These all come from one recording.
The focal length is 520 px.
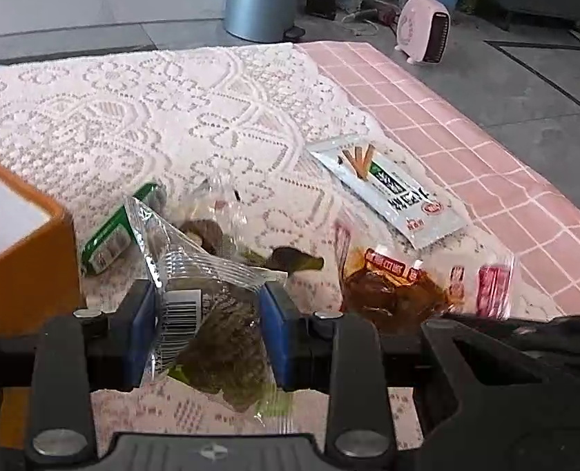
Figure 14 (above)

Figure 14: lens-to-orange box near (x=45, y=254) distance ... 16.1 cm.
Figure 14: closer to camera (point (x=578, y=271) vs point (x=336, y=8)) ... Point (x=578, y=271).
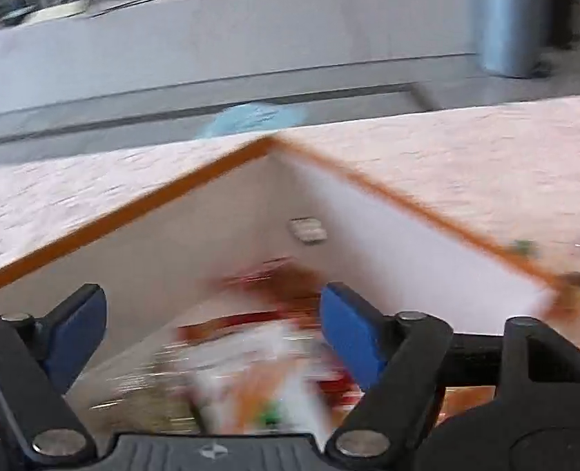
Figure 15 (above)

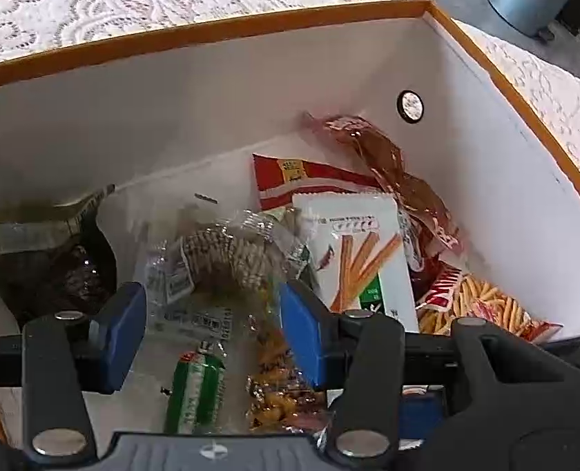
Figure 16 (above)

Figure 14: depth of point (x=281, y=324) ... 11.7 cm.
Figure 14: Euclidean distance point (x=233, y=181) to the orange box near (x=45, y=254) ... 22.9 cm.
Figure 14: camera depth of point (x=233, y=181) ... 38.1 cm.
